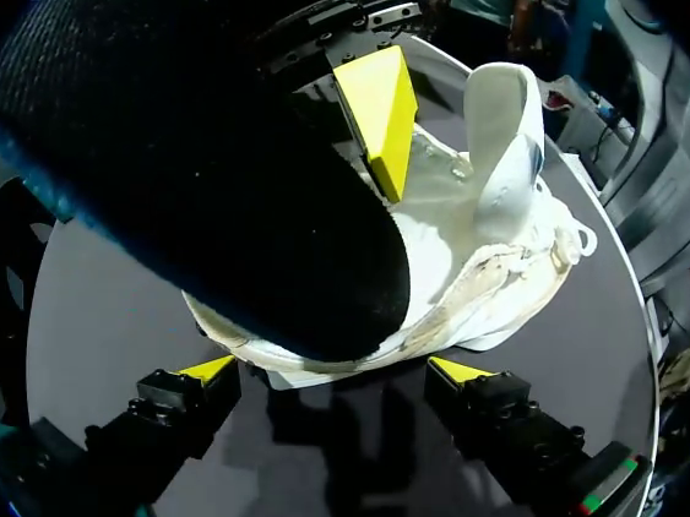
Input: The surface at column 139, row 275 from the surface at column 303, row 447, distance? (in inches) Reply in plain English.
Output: Straight line: 9.2 inches.
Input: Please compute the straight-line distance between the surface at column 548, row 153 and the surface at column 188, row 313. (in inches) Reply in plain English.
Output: About 20.2 inches, straight-line.
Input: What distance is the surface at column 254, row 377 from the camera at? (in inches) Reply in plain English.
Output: The camera is 6.6 inches from the surface at column 254, row 377.
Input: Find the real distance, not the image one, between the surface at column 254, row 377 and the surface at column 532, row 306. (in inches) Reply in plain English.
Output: Somewhere around 7.9 inches.
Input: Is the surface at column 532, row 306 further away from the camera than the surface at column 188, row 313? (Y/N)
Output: N
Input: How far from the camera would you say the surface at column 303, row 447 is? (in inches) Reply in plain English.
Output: Approximately 5.6 inches.
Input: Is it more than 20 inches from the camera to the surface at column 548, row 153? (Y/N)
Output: N
